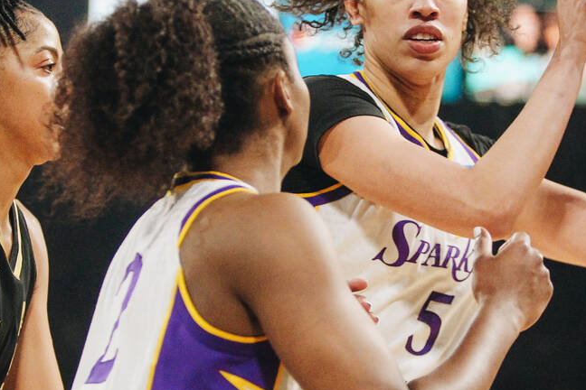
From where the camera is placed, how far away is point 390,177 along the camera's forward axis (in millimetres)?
2351

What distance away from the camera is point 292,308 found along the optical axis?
4.96 ft

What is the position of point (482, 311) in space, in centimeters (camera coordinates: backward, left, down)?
(-181, -30, 19)

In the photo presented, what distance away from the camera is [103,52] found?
1.71 metres

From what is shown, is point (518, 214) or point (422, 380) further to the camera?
point (518, 214)

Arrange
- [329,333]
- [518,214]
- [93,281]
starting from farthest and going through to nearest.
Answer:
[93,281]
[518,214]
[329,333]

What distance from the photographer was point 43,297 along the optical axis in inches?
105

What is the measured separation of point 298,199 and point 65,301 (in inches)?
430

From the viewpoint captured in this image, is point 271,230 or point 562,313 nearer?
point 271,230

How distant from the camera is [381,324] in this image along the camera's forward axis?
96.9 inches

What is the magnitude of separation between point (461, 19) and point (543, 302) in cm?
107

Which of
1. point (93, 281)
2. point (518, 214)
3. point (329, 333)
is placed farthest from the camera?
point (93, 281)

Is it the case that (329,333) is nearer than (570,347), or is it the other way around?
(329,333)

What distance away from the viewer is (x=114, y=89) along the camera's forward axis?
1.69 m

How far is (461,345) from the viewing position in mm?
1724

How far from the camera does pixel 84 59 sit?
5.66 ft

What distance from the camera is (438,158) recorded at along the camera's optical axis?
238cm

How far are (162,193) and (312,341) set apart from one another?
0.39 metres

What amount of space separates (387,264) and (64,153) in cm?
93

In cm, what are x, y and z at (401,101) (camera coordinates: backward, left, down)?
(-273, -26, -22)

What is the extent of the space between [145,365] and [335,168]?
957 millimetres

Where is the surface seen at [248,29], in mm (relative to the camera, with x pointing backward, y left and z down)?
(-1739, 69, -254)

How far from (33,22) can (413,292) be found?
3.50 ft
